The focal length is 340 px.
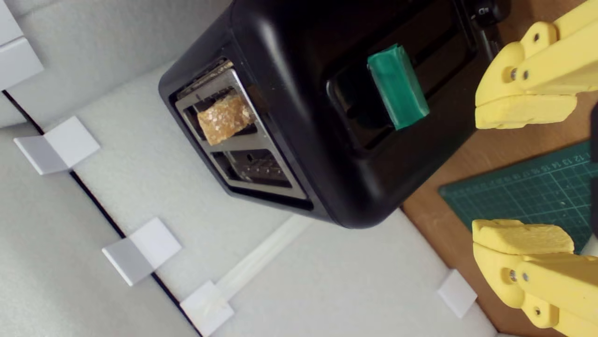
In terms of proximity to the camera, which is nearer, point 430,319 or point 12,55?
point 12,55

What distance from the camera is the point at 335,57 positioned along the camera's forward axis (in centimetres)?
27.8

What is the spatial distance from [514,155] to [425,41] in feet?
0.881

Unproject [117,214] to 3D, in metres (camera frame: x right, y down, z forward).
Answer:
(-0.304, 0.071, 0.618)

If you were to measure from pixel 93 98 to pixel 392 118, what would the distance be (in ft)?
1.909

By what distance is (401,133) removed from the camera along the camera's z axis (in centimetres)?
31.0

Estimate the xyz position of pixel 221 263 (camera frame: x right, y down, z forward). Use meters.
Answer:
(-0.126, 0.165, 0.642)

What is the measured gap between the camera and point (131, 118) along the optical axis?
666 millimetres

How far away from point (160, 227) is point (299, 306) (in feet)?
0.956

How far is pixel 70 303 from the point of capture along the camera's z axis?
470mm

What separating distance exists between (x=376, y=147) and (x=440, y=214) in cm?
44.3

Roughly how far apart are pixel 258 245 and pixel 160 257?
0.176 m

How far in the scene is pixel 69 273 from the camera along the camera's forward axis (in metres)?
0.494

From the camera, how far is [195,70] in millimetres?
409

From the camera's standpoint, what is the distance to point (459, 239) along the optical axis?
0.673 meters

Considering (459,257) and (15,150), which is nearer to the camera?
(15,150)

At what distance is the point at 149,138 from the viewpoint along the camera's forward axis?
0.667 meters

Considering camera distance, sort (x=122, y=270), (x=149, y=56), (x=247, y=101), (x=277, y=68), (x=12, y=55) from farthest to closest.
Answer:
(x=149, y=56) > (x=122, y=270) > (x=12, y=55) > (x=247, y=101) > (x=277, y=68)

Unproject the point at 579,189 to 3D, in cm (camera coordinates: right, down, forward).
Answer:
(36.9, 1.9, 43.6)

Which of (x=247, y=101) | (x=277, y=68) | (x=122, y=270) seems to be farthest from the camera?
(x=122, y=270)

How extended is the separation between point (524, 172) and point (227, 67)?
0.426m

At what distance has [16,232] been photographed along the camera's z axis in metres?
0.479
